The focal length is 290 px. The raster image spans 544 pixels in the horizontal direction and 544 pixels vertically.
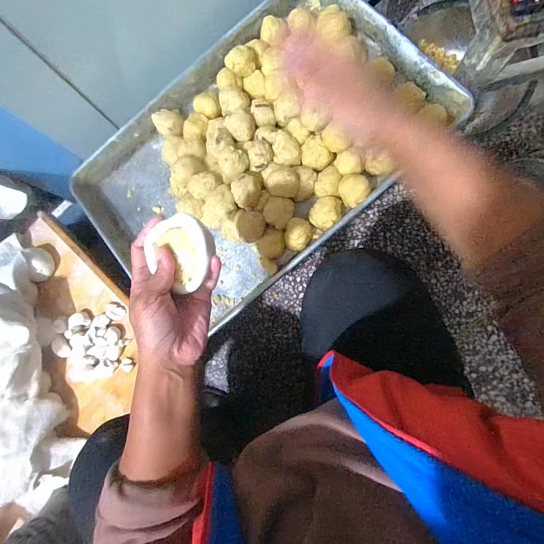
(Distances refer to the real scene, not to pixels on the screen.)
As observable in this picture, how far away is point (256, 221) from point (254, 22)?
37.1 centimetres

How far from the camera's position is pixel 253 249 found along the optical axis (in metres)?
0.50

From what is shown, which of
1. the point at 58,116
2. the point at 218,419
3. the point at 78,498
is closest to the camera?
the point at 78,498

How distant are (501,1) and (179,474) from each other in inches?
24.50

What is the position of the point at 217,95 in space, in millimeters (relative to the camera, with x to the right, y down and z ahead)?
(-98, -317, 519)

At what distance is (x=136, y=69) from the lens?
1.648 feet

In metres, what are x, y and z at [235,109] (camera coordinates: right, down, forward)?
(-0.062, -0.276, 0.491)

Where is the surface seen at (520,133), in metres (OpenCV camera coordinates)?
(0.619, -0.345, 0.718)

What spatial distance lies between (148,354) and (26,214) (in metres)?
0.51

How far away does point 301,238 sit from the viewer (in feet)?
1.50

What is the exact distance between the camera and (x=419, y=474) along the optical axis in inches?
5.80

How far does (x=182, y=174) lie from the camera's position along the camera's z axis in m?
0.49

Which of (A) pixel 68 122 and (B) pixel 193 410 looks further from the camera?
(A) pixel 68 122

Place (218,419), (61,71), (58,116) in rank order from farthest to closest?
1. (218,419)
2. (58,116)
3. (61,71)

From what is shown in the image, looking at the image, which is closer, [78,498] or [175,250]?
[175,250]

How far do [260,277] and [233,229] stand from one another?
0.311 feet

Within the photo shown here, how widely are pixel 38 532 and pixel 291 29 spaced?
889 mm

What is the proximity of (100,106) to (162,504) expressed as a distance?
601 mm

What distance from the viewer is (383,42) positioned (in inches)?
19.03

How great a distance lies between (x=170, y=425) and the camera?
27.8 centimetres

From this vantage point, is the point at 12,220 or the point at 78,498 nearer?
the point at 78,498

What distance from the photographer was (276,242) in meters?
0.47

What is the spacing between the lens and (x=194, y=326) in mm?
294
